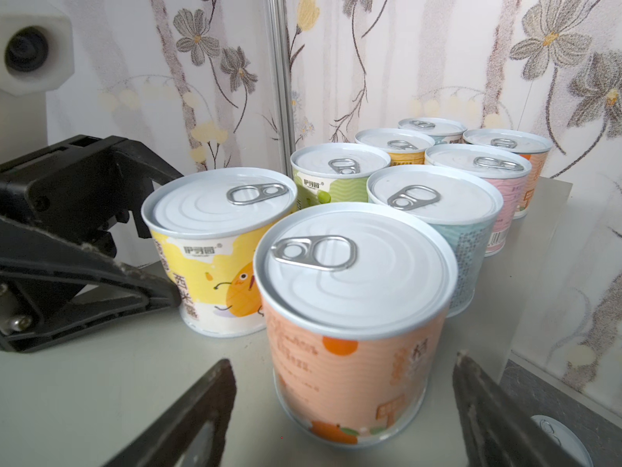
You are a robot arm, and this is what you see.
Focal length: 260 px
**Question:** Distance of the table at (81, 384) from the lens?
**Answer:** 0.137 meters

**Question:** Distance of the surface at (439, 175) from the lens?
**Answer:** 0.168 meters

**Question:** Distance of the surface at (60, 93) from the lens?
**Answer:** 0.526 meters

